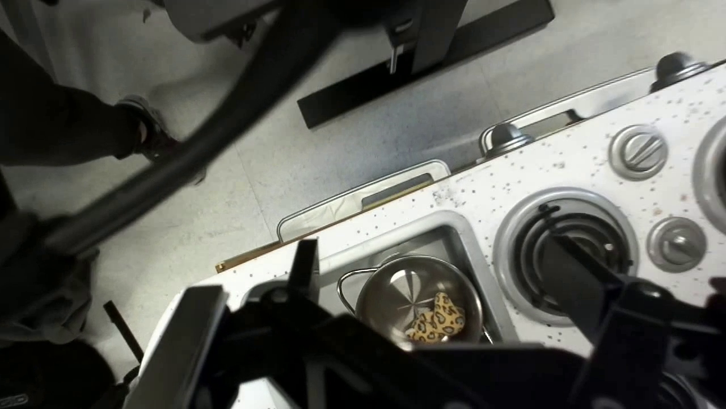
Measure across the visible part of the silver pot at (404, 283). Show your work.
Physical size ≈ 14.1 cm
Opposite edges: (340, 298), (478, 298)
Size in pixels = 478 − 340 = 138 px
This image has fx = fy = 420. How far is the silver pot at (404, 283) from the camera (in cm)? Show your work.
Distance = focal length × physical size / size in pixels = 420 × 14.1 / 138 = 42.9 cm
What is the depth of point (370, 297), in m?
0.429
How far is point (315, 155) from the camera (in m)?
0.969
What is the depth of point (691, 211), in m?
0.394
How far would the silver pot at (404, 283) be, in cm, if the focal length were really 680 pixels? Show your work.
Distance = focal length × physical size / size in pixels = 680 × 14.1 / 138 = 69.5 cm
